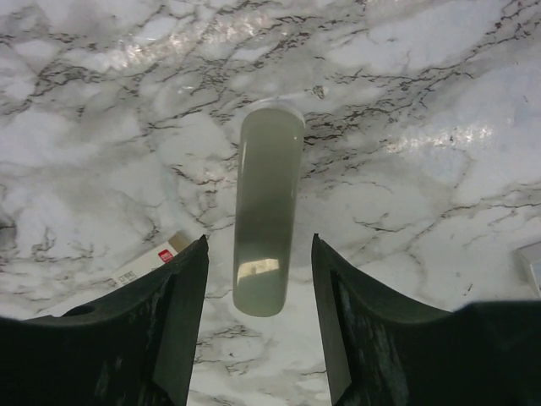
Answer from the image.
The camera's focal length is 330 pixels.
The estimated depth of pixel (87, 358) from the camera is 2.1 inches.
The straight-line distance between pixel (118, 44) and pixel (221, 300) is 6.8 inches.
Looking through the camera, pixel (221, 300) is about 9.4 inches away.
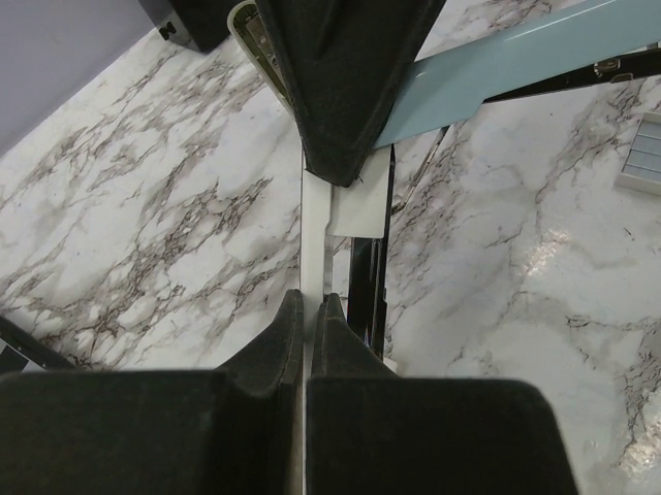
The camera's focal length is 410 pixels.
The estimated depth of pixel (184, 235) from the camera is 14.6 inches.
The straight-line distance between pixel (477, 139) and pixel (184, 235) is 10.5 inches.
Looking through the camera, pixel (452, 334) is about 10.6 inches away.
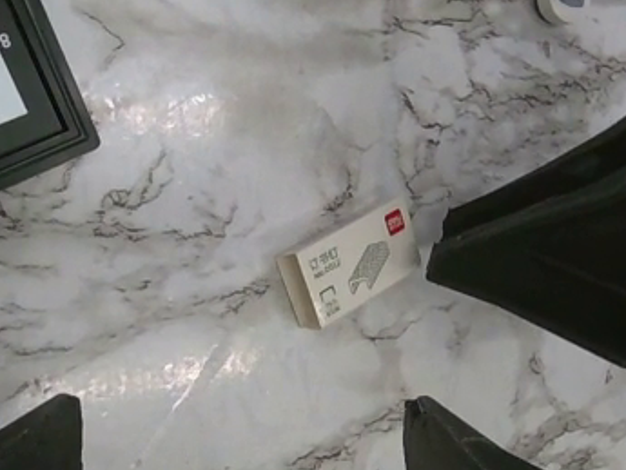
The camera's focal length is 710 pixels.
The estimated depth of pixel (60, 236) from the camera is 8.4 inches.
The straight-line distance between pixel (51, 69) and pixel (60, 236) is 2.0 inches.
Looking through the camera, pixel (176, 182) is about 9.3 inches away.
